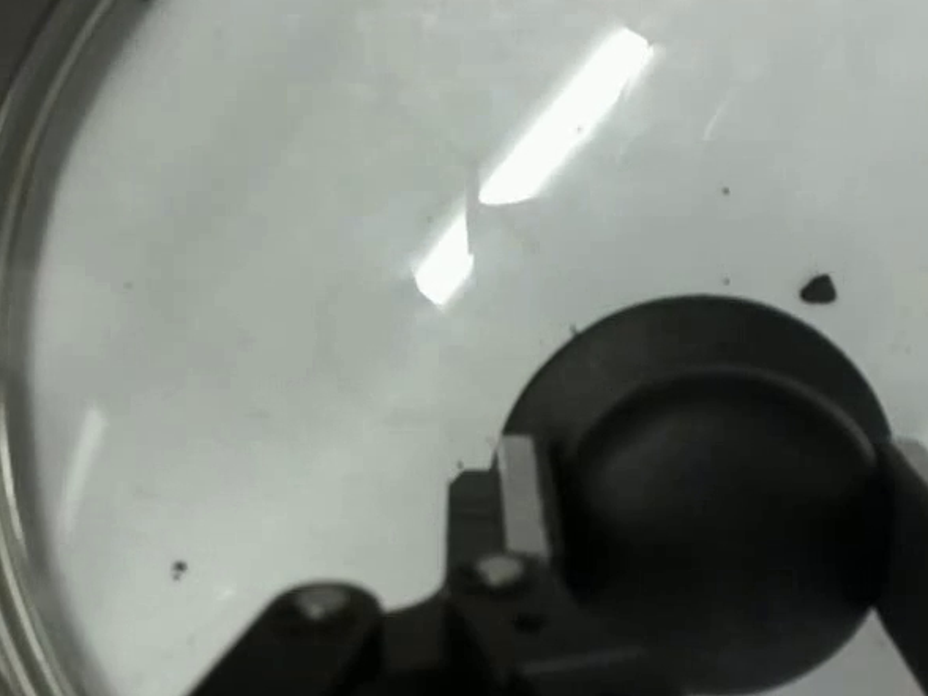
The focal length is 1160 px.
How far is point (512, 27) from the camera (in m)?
0.193
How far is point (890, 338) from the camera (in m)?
0.194
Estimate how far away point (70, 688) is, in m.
0.219
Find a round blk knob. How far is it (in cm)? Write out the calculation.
Pixel: (728, 508)
Opposite edges: (651, 301), (790, 681)
Apparent size = sqrt((790 - 651)^2 + (681 - 301)^2) = 405 px
Real size: about 5.3 cm
Depth = focal length * real size / apparent size = 1160 * 5.3 / 405 = 15.2 cm
